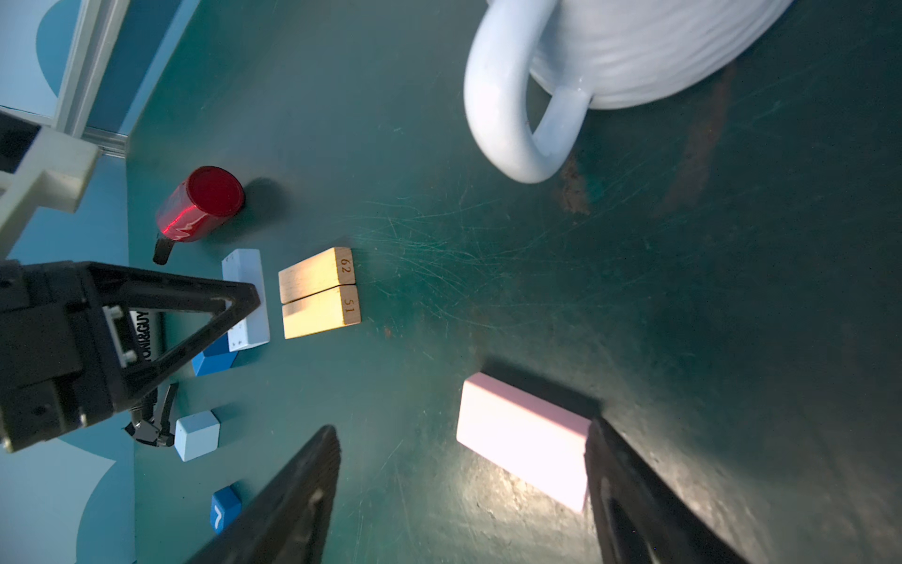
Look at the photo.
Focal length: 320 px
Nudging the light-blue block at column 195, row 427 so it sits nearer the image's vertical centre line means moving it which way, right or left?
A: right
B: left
A
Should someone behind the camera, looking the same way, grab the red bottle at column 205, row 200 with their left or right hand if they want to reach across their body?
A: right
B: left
A
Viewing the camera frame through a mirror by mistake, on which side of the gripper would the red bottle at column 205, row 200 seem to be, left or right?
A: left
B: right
B
